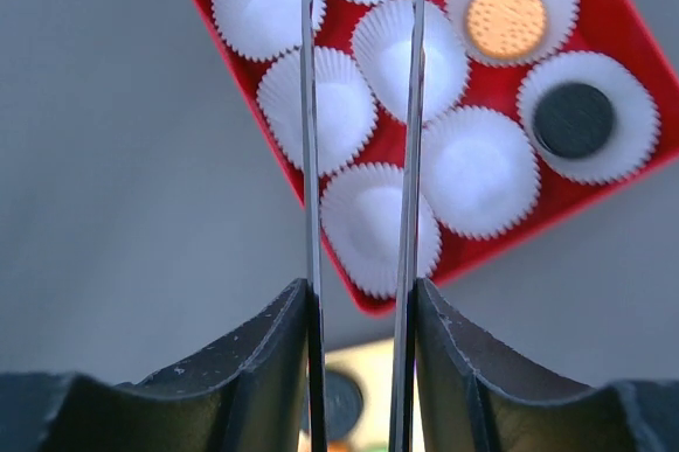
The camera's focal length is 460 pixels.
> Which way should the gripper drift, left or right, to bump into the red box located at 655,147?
right
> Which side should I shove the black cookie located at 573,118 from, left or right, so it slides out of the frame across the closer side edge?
left
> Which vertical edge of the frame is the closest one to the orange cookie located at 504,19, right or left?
right
